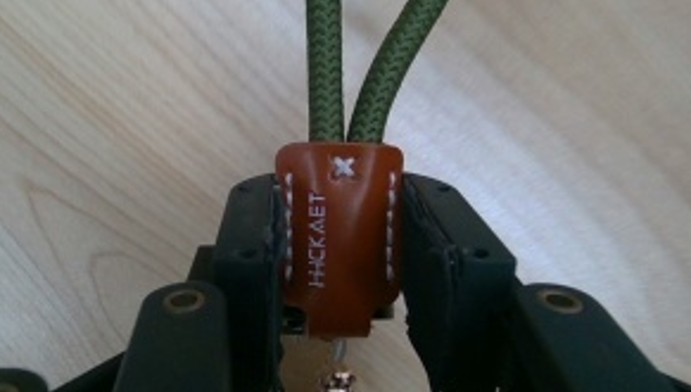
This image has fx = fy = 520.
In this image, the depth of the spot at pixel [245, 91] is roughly 15.2 cm.
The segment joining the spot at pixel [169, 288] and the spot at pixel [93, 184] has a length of 9.1 cm.
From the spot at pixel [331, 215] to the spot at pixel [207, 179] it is 6.8 cm.
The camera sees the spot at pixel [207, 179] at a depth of 15.0 cm.
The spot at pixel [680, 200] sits 16.3 cm from the camera.
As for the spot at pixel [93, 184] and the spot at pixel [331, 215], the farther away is the spot at pixel [93, 184].
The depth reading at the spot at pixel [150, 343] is 6.1 cm.
